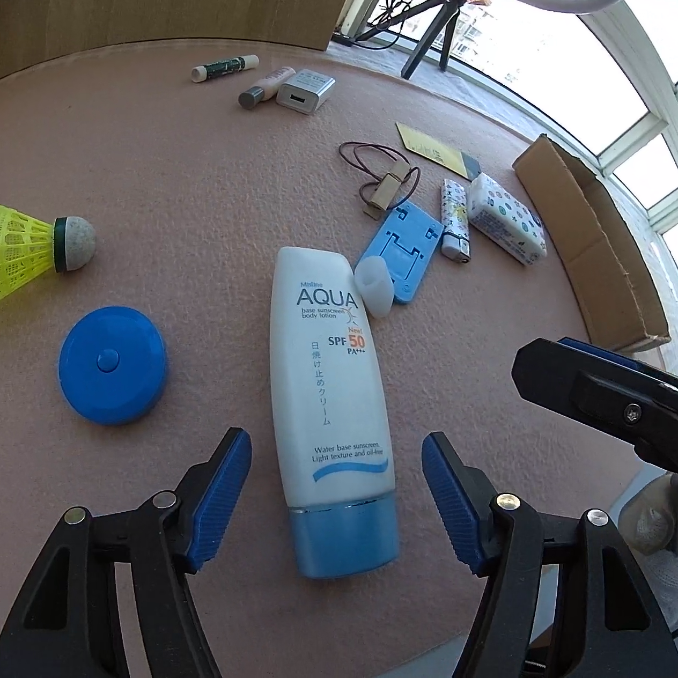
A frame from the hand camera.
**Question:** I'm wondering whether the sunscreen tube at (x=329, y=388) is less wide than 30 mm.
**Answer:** no

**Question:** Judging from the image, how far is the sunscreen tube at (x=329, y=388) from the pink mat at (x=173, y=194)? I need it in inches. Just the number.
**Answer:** 5.5

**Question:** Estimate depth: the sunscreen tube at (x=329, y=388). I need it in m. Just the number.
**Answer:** 0.124

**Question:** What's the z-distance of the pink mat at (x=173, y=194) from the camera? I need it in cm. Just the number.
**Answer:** 15.8

